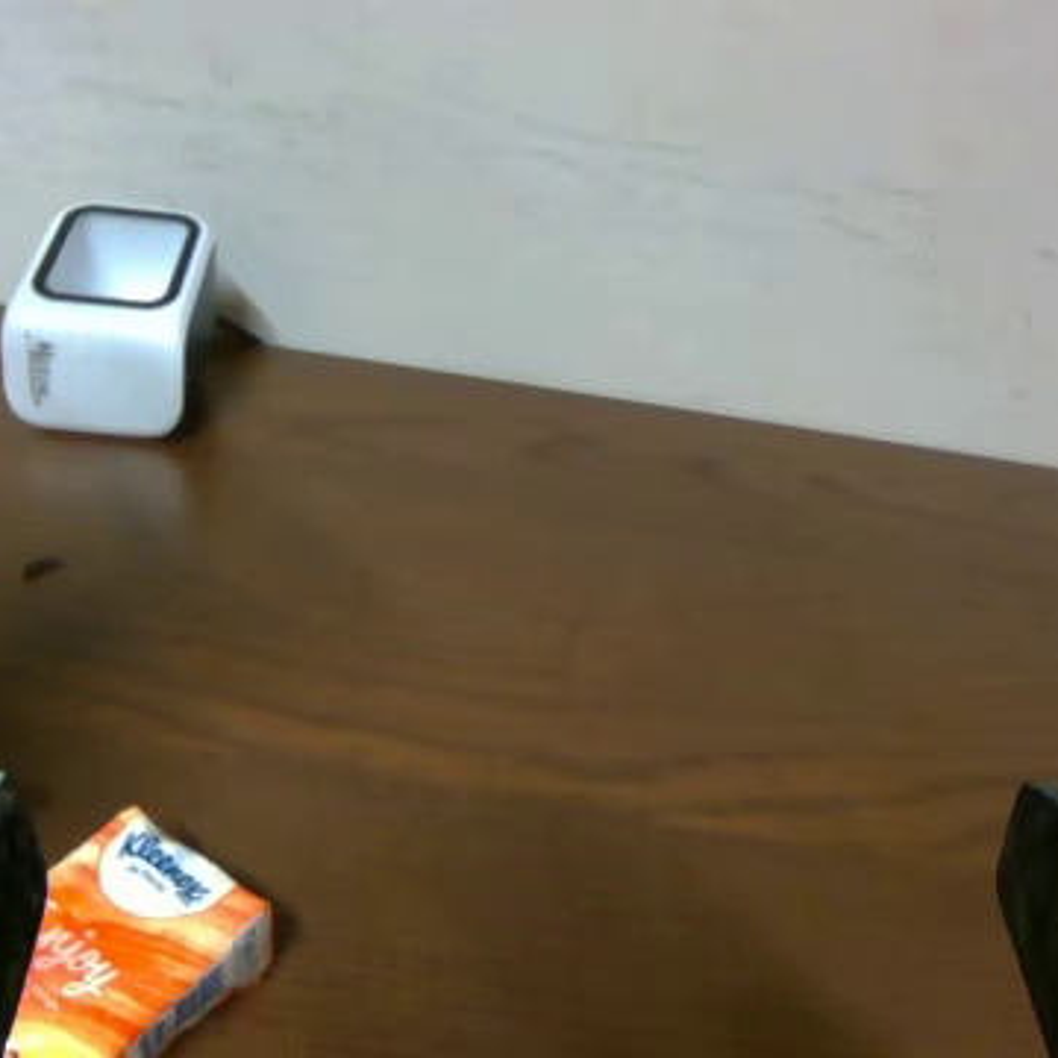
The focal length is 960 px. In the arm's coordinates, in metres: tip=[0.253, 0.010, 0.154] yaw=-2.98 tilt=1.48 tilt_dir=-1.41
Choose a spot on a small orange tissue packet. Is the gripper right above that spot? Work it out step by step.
Small orange tissue packet: pixel (157, 927)
Where the gripper would land: below the image
Error right in the image ≈ -0.072 m
Error up in the image ≈ 0.083 m
Image right, in the arm's axes = (cos(yaw), sin(yaw)) = (cos(-2.98), sin(-2.98)) = (-0.987, -0.161)
Image up, in the arm's axes = (-sin(yaw), cos(yaw)) = (0.161, -0.987)
Move = error right × image right + error up × image up = -0.072 × (-0.987, -0.161) + 0.083 × (0.161, -0.987) = (0.084, -0.070) m
Target = tip + move = (0.253, 0.010) + (0.084, -0.070) = (0.337, -0.060) m
Distance to move = √(0.084² + (-0.070)²) = 0.109 m
Lined up (within 0.02 m)? 0.109 ≥ 0.02, so no
